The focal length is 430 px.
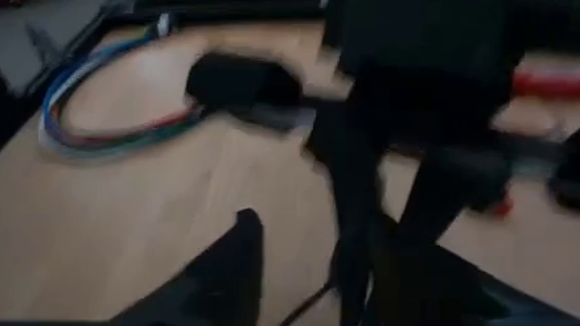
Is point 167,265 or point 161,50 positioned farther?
point 161,50

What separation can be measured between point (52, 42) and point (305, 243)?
0.388 meters

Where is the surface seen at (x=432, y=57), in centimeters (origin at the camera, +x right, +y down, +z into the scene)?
(3.9, -2.9, 11.9)

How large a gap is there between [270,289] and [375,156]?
0.132m

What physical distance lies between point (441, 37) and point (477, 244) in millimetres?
191

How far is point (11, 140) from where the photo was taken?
39.3 centimetres

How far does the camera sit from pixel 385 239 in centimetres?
9.1

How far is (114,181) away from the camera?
34.0 cm

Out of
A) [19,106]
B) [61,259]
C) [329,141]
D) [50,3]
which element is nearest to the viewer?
[329,141]

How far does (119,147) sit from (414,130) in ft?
0.924

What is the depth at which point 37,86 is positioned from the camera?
43.0 cm

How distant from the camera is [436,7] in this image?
0.365 feet

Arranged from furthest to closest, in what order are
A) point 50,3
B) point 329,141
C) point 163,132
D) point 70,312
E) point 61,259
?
1. point 50,3
2. point 163,132
3. point 61,259
4. point 70,312
5. point 329,141

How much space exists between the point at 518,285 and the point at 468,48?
0.187 m

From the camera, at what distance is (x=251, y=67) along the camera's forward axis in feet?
0.573

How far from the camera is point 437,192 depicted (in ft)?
0.508

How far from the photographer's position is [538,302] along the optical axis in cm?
6.5

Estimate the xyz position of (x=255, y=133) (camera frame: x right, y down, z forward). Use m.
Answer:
(-0.030, -0.025, 0.367)

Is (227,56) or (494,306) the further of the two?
(227,56)

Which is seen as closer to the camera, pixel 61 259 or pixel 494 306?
pixel 494 306

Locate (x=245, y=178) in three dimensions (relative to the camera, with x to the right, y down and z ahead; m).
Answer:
(-0.035, 0.012, 0.329)

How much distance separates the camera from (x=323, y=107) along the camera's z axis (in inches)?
6.91

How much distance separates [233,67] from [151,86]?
0.290 m
